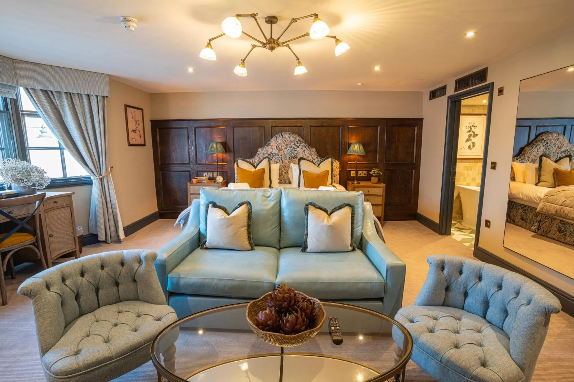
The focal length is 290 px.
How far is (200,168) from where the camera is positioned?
5.45 m

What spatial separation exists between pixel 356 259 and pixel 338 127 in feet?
11.2

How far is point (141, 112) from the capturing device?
501cm

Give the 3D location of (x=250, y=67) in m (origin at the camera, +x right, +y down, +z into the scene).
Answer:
(-0.47, -1.58, 3.71)

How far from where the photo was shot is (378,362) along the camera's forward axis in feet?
4.36

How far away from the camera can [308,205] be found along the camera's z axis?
8.36 feet

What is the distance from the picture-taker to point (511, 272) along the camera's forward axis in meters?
1.64

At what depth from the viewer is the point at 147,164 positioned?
5.26 metres

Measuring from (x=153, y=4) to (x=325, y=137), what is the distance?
368 centimetres

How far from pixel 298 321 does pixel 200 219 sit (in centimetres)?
168

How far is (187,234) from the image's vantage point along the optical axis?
2553 millimetres

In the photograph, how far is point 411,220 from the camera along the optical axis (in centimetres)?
546

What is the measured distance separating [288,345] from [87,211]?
400cm

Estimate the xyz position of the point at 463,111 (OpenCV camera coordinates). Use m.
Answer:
(3.27, -1.47, 5.34)

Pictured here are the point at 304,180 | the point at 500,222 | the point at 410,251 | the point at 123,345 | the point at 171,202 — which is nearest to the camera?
the point at 123,345

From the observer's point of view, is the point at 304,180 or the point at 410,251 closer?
the point at 410,251

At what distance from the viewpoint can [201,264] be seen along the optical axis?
2.20 meters

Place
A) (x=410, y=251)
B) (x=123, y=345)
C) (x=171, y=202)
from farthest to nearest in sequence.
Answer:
(x=171, y=202)
(x=410, y=251)
(x=123, y=345)

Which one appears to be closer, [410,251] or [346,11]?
[346,11]

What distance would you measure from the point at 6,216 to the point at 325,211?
2.86m

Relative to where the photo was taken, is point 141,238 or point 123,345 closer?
point 123,345

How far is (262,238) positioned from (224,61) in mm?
2163

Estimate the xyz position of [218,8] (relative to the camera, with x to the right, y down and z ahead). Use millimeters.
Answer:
(-497, -1321, 2084)
